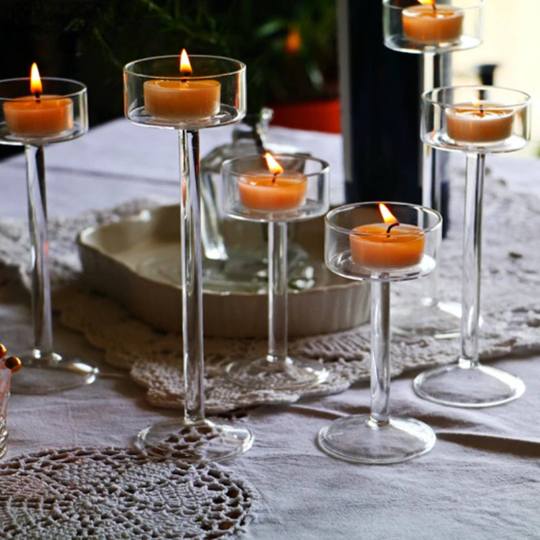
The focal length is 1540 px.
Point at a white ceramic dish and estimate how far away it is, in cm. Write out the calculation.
Position in the image: (225, 308)
Edges: (79, 254), (367, 306)
Apparent size = sqrt((367 - 79)**2 + (306 - 254)**2) = 293 px
Real size ~ 18.2 cm
Distance = focal length * real size / apparent size = 1540 * 18.2 / 293 = 95.7 cm
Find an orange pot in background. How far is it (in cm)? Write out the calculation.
Position in the image: (309, 115)
Edges: (273, 114), (339, 117)
Apparent size = sqrt((339 - 273)**2 + (117 - 114)**2) = 66 px
Real size ~ 7.4 cm
Distance = focal length * real size / apparent size = 1540 * 7.4 / 66 = 172.7 cm
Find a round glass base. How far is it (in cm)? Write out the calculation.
Position in the image: (376, 440)
Edges: (318, 440), (435, 439)
Apparent size = sqrt((435 - 318)**2 + (440 - 439)**2) = 117 px
Real size ~ 6.1 cm
Distance = focal length * real size / apparent size = 1540 * 6.1 / 117 = 80.3 cm
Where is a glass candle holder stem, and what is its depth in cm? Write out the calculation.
Position in the image: (190, 275)
Edges: (188, 131), (194, 421)
Apparent size = sqrt((194 - 188)**2 + (421 - 131)**2) = 290 px
Real size ~ 15.1 cm
Distance = focal length * real size / apparent size = 1540 * 15.1 / 290 = 80.2 cm
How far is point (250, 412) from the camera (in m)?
0.842
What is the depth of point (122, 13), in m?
0.933
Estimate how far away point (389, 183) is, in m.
1.060
